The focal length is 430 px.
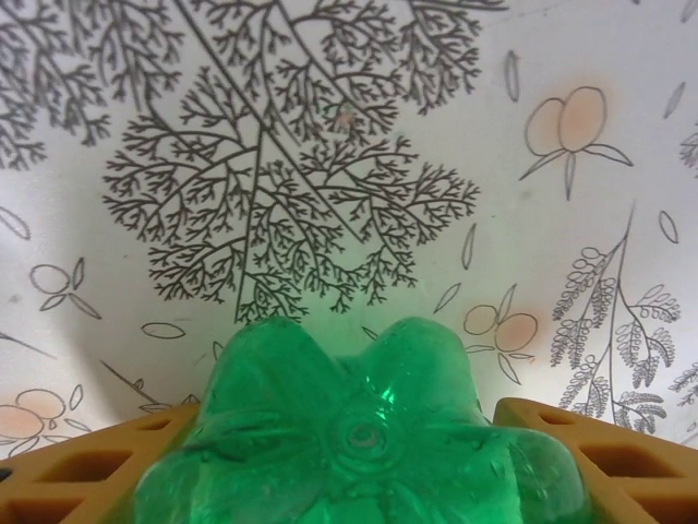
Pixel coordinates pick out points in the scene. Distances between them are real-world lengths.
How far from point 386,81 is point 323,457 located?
0.054 metres

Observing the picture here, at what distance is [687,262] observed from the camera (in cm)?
9.7

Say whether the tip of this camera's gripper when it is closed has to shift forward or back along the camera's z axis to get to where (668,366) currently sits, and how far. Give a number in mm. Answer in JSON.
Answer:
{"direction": "forward", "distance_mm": 24}

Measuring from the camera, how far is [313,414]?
0.206 feet

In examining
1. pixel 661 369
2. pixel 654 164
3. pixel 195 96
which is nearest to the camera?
pixel 195 96

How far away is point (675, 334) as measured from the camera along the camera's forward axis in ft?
0.364

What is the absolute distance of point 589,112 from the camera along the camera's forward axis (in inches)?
2.88

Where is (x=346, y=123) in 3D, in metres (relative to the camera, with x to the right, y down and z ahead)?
(0.000, -0.021, 0.066)

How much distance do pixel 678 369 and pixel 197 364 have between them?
12.8 cm

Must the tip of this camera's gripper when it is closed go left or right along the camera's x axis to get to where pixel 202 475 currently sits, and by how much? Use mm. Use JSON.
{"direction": "left", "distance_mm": 21}

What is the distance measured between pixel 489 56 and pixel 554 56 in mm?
11

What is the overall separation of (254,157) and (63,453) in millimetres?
58

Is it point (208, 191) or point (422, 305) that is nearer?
point (208, 191)

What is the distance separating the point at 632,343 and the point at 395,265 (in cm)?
7.3

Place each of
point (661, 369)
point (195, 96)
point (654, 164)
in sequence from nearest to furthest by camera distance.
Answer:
point (195, 96)
point (654, 164)
point (661, 369)

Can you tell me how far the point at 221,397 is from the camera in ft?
0.228

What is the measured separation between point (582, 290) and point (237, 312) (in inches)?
2.96

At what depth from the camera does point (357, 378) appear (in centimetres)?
7.0

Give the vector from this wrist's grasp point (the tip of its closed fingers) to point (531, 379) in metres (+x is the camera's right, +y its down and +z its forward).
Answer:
(0.046, -0.005, 0.016)

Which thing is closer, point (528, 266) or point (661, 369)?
point (528, 266)

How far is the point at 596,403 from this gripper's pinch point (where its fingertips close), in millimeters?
75

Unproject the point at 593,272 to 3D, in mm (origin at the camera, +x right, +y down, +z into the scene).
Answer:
(55, 2, 93)

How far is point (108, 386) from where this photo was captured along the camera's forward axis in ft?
0.278

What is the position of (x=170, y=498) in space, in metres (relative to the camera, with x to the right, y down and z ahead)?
(-0.023, 0.032, 0.057)

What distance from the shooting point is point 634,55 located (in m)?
0.069

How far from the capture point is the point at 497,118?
0.071 meters
